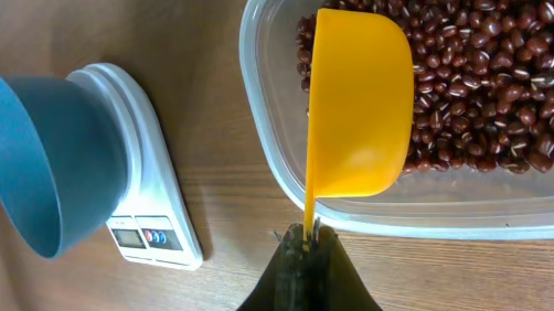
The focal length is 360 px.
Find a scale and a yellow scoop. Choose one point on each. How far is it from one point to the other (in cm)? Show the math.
Scale: pixel (148, 223), depth ≈ 36.3 cm
Yellow scoop: pixel (361, 89), depth ≈ 10.3 cm
Gap across the image ≈ 21.9 cm
Depth gap = 36.3 − 10.3 = 26.0 cm
Total distance = √(gap across the image² + depth gap²) = √(21.9² + 26.0²) = 34.0 cm
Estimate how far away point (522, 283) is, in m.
0.187
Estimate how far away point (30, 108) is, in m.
0.265
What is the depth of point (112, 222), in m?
0.415
